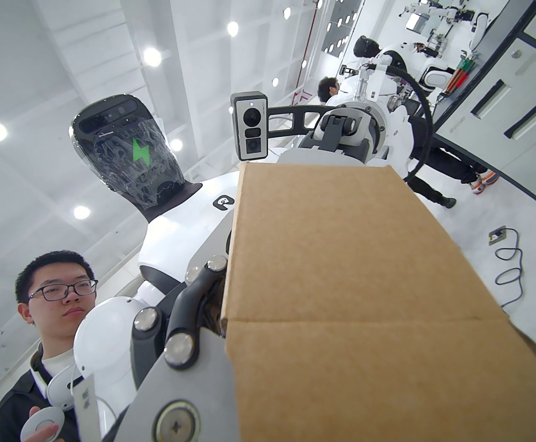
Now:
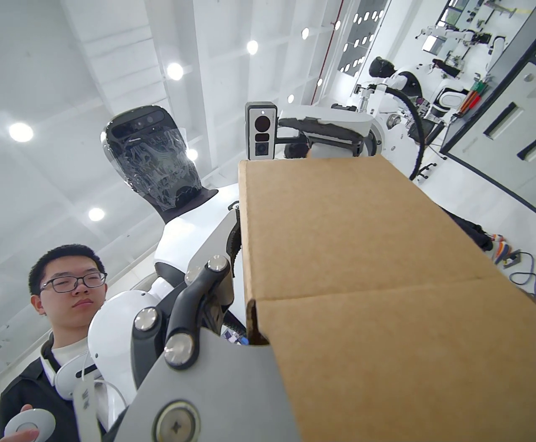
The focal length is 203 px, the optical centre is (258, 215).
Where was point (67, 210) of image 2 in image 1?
[50, 210]
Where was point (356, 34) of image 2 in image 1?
[339, 13]
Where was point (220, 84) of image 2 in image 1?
[200, 69]
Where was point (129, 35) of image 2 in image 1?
[100, 20]
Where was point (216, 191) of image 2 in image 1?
[200, 184]
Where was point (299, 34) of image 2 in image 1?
[281, 14]
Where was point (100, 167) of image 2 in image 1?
[81, 163]
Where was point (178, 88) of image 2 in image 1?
[156, 75]
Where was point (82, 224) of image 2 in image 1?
[68, 224]
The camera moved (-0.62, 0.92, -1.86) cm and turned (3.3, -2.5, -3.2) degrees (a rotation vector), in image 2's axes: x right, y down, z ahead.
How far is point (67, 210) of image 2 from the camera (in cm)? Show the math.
Match in image 1: (50, 210)
Lens distortion: too large to triangulate
Depth by eye: about 375.7 cm
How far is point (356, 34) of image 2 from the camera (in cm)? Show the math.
Match in image 1: (339, 13)
Lens distortion: too large to triangulate
Depth by eye: about 542.0 cm
